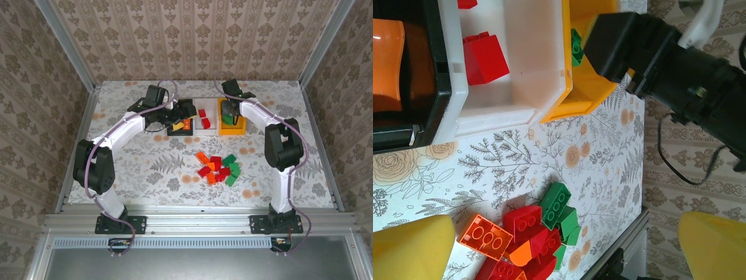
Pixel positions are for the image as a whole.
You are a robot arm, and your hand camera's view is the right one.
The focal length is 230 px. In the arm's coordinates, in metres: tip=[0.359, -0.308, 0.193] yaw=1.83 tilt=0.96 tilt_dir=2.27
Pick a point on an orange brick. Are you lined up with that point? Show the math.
Orange brick: pixel (388, 64)
Where the gripper would land if lowered vertically: (410, 169)
Error right in the image ≈ -0.021 m
Error up in the image ≈ 0.082 m
Image right, in the arm's axes = (cos(yaw), sin(yaw)) = (cos(1.83), sin(1.83)) = (-0.256, 0.967)
Image up, in the arm's axes = (-sin(yaw), cos(yaw)) = (-0.967, -0.256)
Move = error right × image right + error up × image up = -0.021 × (-0.256, 0.967) + 0.082 × (-0.967, -0.256) = (-0.074, -0.041) m
Target = tip + move = (0.359, -0.308) + (-0.074, -0.041) = (0.285, -0.349) m
Distance to move = √((-0.074)² + (-0.041)²) = 0.085 m
Lined up (within 0.02 m)? 0.085 ≥ 0.02, so no
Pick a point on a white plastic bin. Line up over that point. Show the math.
White plastic bin: pixel (530, 58)
Where the gripper would land if lowered vertically: (410, 169)
Error right in the image ≈ 0.110 m
Error up in the image ≈ 0.110 m
Image right, in the arm's axes = (cos(yaw), sin(yaw)) = (cos(1.83), sin(1.83)) = (-0.256, 0.967)
Image up, in the arm's axes = (-sin(yaw), cos(yaw)) = (-0.967, -0.256)
Move = error right × image right + error up × image up = 0.110 × (-0.256, 0.967) + 0.110 × (-0.967, -0.256) = (-0.135, 0.078) m
Target = tip + move = (0.359, -0.308) + (-0.135, 0.078) = (0.224, -0.230) m
Distance to move = √((-0.135)² + 0.078²) = 0.156 m
Already lined up (within 0.02 m)? 0.156 ≥ 0.02, so no
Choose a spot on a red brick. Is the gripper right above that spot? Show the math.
Red brick: pixel (486, 58)
Where the gripper would land if lowered vertically: (410, 169)
Error right in the image ≈ 0.058 m
Error up in the image ≈ 0.102 m
Image right, in the arm's axes = (cos(yaw), sin(yaw)) = (cos(1.83), sin(1.83)) = (-0.256, 0.967)
Image up, in the arm's axes = (-sin(yaw), cos(yaw)) = (-0.967, -0.256)
Move = error right × image right + error up × image up = 0.058 × (-0.256, 0.967) + 0.102 × (-0.967, -0.256) = (-0.113, 0.030) m
Target = tip + move = (0.359, -0.308) + (-0.113, 0.030) = (0.246, -0.278) m
Distance to move = √((-0.113)² + 0.030²) = 0.117 m
Lined up (within 0.02 m)? 0.117 ≥ 0.02, so no
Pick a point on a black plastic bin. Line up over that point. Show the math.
Black plastic bin: pixel (437, 70)
Where the gripper would land if lowered vertically: (410, 169)
Error right in the image ≈ -0.006 m (as if seen from straight overhead; perspective puts the point's pixel right of the landing spot)
Error up in the image ≈ 0.075 m
Image right, in the arm's axes = (cos(yaw), sin(yaw)) = (cos(1.83), sin(1.83)) = (-0.256, 0.967)
Image up, in the arm's axes = (-sin(yaw), cos(yaw)) = (-0.967, -0.256)
Move = error right × image right + error up × image up = -0.006 × (-0.256, 0.967) + 0.075 × (-0.967, -0.256) = (-0.071, -0.025) m
Target = tip + move = (0.359, -0.308) + (-0.071, -0.025) = (0.288, -0.333) m
Distance to move = √((-0.071)² + (-0.025)²) = 0.075 m
Already lined up (within 0.02 m)? 0.075 ≥ 0.02, so no
